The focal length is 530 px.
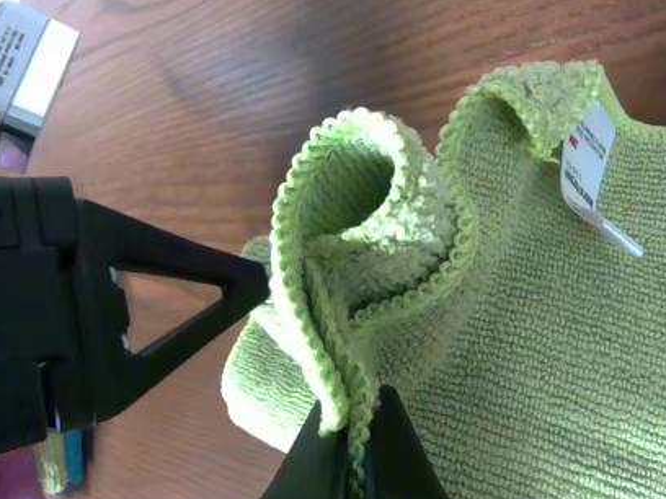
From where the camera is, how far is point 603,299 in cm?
12.6

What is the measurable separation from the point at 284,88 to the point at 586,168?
180 millimetres

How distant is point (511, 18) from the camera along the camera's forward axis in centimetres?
18.7

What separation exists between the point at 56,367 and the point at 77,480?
28.8cm

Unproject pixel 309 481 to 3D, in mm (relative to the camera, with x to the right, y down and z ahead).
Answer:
(-3, 27, 62)

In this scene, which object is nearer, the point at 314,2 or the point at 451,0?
the point at 451,0

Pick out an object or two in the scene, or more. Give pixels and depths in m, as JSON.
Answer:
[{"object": "small white tag", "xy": [591, 173], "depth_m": 0.126}]

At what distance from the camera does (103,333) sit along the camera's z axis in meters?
0.155

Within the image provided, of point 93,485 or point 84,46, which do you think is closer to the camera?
point 93,485

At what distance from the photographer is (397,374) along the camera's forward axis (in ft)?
0.353

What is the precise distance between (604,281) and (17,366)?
0.463 ft

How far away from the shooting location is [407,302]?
9.7 cm

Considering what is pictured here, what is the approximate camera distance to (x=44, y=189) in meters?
0.140

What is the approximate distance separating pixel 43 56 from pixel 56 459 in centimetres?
29.2

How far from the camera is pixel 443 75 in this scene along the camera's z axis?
205mm

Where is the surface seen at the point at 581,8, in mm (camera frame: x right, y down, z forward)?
(83, -80, 170)

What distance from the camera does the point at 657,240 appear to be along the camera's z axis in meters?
0.127

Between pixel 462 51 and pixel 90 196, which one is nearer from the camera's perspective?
pixel 462 51
